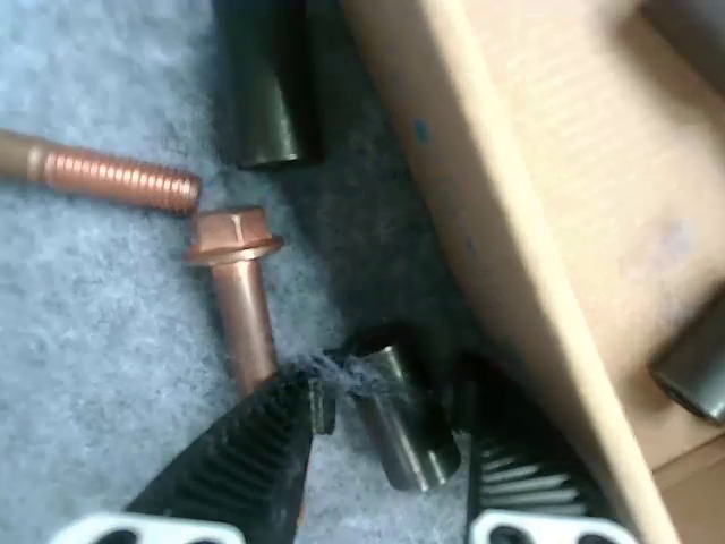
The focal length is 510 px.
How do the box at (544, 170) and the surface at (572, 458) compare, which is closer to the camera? The surface at (572, 458) is the nearer one.
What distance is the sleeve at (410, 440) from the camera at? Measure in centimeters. The camera is 10.9 centimetres from the sleeve at (410, 440).
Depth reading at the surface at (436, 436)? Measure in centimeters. The camera is 11.0 centimetres from the surface at (436, 436).
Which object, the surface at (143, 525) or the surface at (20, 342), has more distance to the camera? The surface at (20, 342), it's more distant.
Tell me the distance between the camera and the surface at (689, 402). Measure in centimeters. 11.8 centimetres, roughly.
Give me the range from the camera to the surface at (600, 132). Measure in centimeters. It's roughly 11.4 centimetres from the lens.
